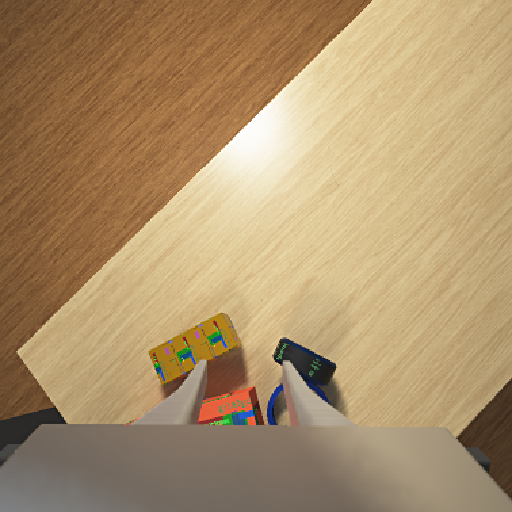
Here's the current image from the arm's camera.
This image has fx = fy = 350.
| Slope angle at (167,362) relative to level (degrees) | 0° |
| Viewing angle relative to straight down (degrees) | 16° |
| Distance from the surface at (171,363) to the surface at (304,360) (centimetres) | 19.5cm |
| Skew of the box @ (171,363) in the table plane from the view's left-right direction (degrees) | 27° |
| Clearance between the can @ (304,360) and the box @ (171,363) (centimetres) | 5.1cm |
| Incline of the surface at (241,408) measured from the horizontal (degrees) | 0° |
